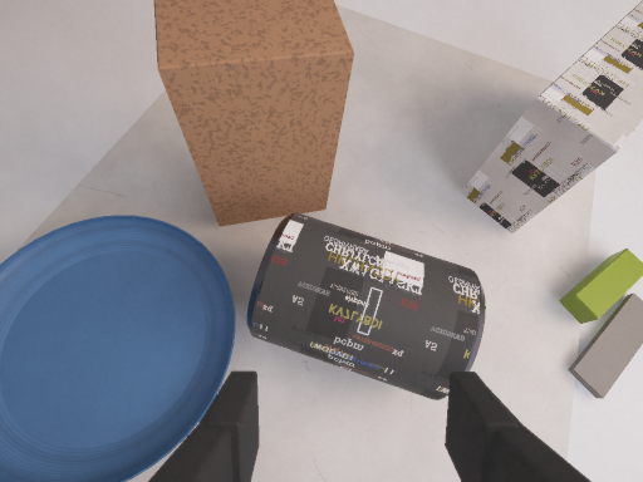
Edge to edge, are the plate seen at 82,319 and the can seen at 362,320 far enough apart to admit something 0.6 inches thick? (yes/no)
no
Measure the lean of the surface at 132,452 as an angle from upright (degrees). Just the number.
64
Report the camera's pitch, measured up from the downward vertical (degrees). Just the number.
26
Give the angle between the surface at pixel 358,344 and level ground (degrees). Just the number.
50
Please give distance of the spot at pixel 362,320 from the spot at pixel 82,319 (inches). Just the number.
6.8
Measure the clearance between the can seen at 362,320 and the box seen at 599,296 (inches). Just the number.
3.4
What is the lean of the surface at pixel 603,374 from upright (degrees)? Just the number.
90
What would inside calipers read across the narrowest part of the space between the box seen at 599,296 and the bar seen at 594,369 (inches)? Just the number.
0.3
